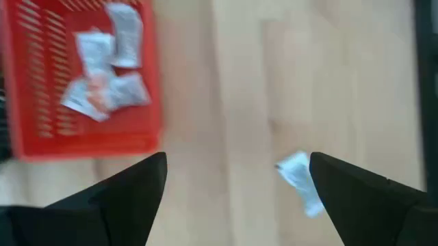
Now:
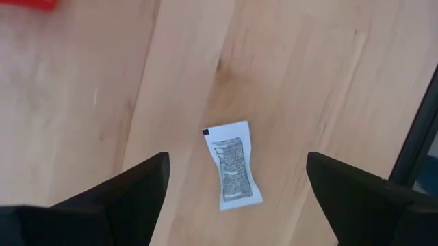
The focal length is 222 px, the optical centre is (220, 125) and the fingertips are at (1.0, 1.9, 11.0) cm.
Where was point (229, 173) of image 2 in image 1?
[304, 189]
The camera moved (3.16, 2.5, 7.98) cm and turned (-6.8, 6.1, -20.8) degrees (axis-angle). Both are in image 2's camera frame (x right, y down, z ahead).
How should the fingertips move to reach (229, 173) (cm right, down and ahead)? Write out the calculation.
In image 1: (304, 189)
Lens distortion: small
Corrected for the turn = (304, 189) rotated by (6.8, -6.1, 20.8) degrees = (255, 180)
Parallax in x = 255 − 229 = 26 px
Pixels from centre = 255 − 220 = 35 px
Depth = (focal length × move right − pixels from centre × move ahead) / parallax = (222 × 3.16 − 35 × 7.98) / 26 = (701.52 − 279.3) / 26 = 422.22 / 26 = 16.2 cm
Right of the camera = (x − centre x) × depth / focal length = (229 − 220) × 16.2 / 222 = 0.7 cm
Down from the camera = (y − centre y) × depth / focal length = (173 − 125) × 16.2 / 222 = 3.5 cm
Offset = (right, down, depth) − fingertips = (0.7, 3.5, 16.2) − (1.0, 1.9, 11.0) = (-0.3, 1.6, 5.2) cm
If I closed now, would that point be between the fingertips? no
